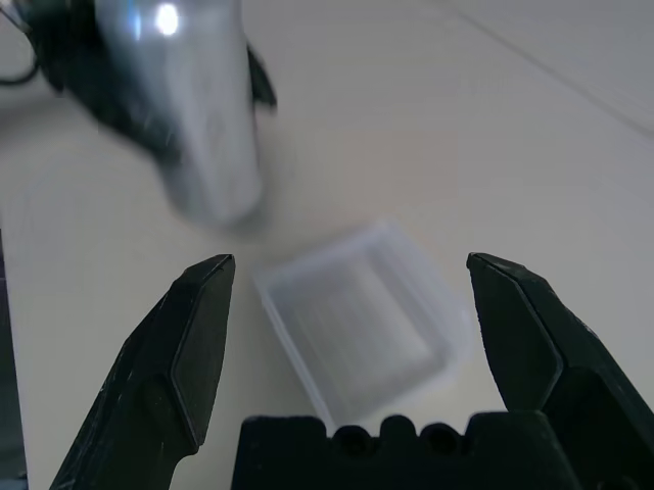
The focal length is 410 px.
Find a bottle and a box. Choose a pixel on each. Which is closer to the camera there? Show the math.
Bottle: at (199, 113), depth ~ 18.6 cm
Box: at (359, 327), depth ~ 27.2 cm
Compare the depths: 18.6 < 27.2
Answer: bottle
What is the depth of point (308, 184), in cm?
36.1
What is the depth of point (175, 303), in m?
0.092
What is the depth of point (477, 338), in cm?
26.7
